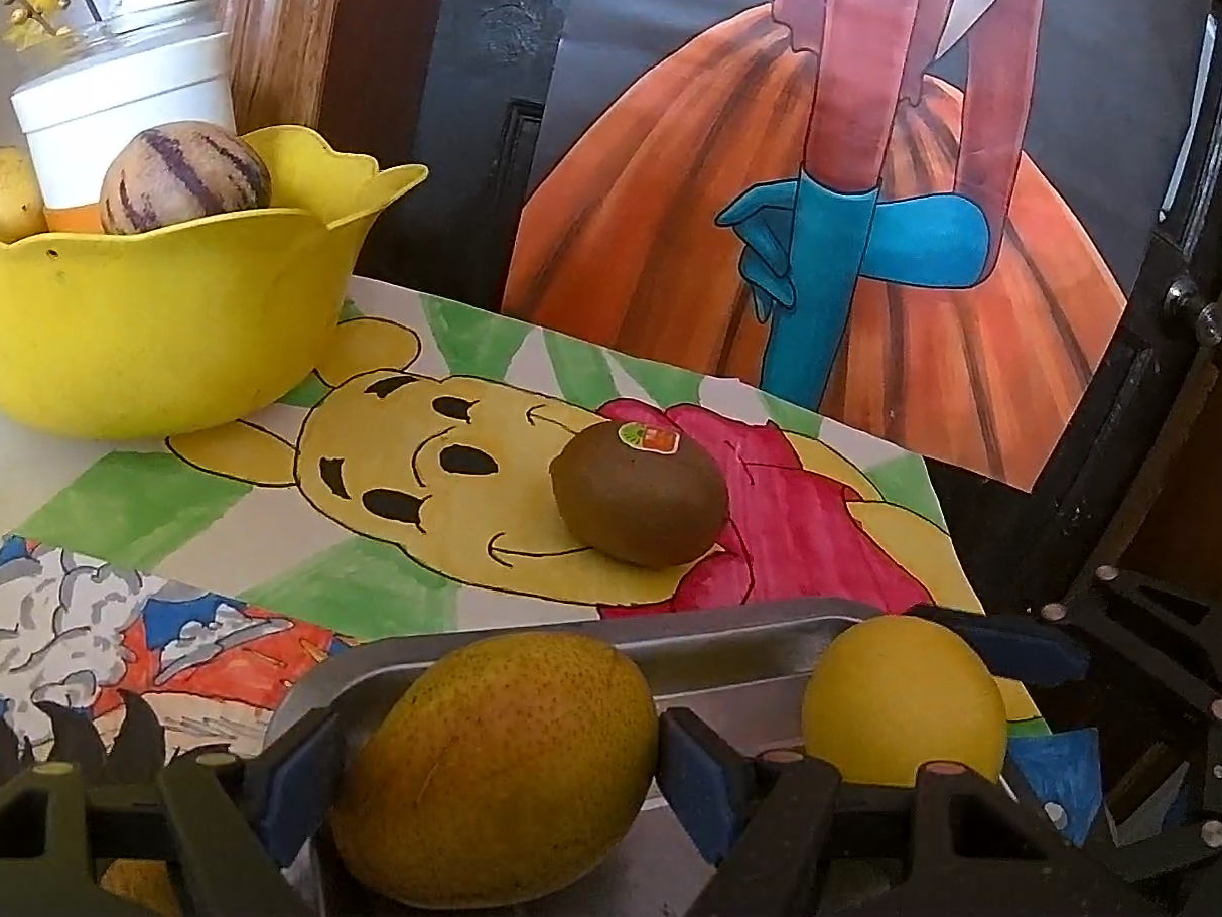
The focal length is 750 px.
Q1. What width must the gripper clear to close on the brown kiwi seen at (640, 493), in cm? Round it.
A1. roughly 6 centimetres

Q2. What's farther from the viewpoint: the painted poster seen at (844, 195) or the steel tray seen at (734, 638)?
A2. the painted poster

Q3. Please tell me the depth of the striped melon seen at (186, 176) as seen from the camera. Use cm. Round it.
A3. roughly 18 centimetres

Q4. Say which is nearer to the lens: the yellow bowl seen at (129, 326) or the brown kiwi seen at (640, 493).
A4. the yellow bowl

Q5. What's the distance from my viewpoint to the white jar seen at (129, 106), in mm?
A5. roughly 189 millimetres

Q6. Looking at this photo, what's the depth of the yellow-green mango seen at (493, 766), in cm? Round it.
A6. roughly 12 centimetres

